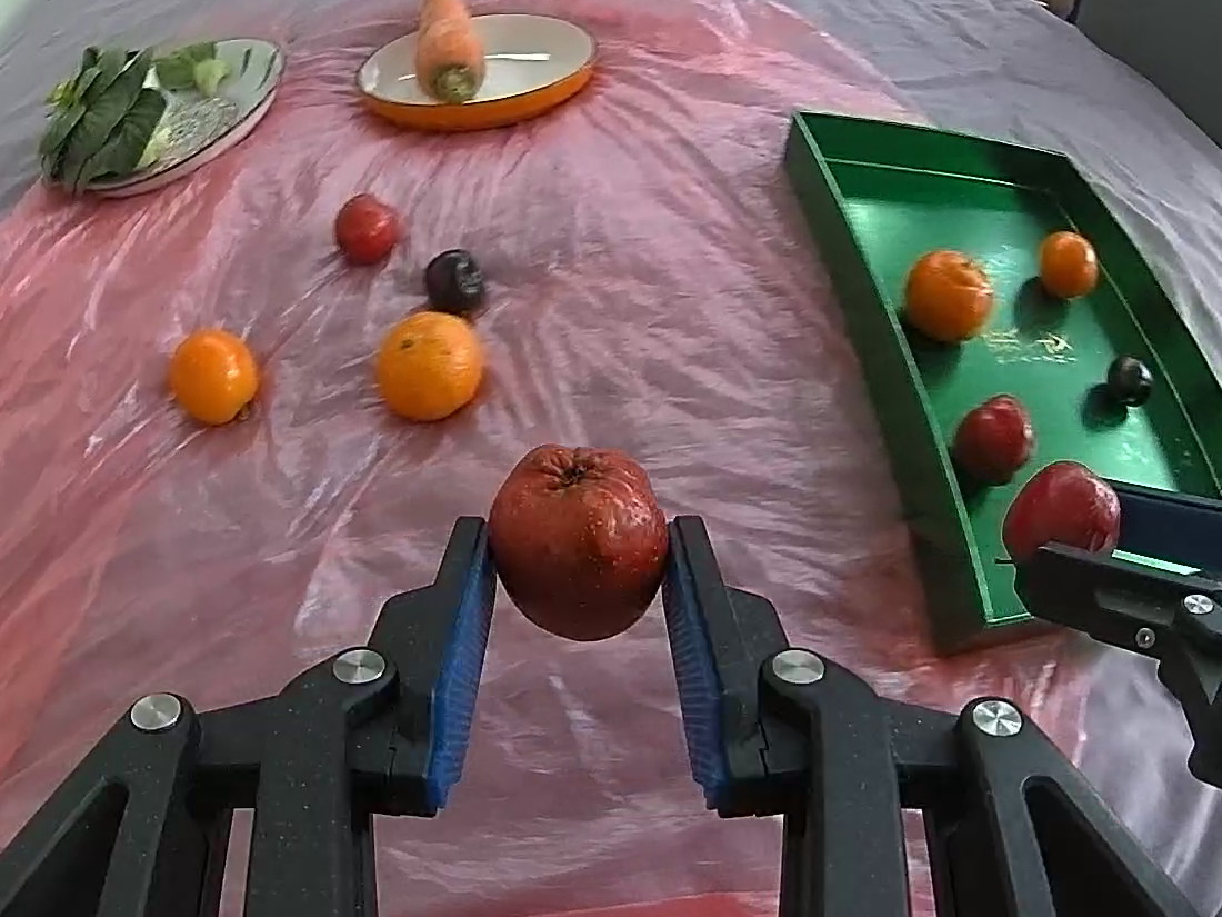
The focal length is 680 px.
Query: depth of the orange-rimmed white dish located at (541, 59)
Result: 0.466 meters
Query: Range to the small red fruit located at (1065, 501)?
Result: 0.129 meters
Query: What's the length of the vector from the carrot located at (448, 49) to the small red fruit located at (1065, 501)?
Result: 0.415 meters
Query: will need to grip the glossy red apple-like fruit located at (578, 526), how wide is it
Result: 0.030 meters
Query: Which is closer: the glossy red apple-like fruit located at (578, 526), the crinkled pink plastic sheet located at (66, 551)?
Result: The glossy red apple-like fruit
